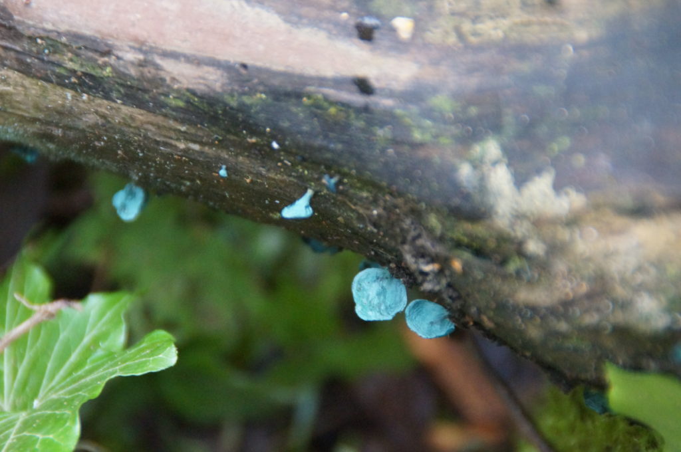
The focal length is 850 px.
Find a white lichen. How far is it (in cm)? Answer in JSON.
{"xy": [505, 191], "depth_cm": 8.8}
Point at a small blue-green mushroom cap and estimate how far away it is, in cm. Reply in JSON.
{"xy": [378, 294], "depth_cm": 9.8}
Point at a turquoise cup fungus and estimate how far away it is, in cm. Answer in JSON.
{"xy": [428, 319], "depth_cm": 9.7}
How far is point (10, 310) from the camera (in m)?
0.129
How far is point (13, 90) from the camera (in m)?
0.105
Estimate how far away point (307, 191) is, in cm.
9.9
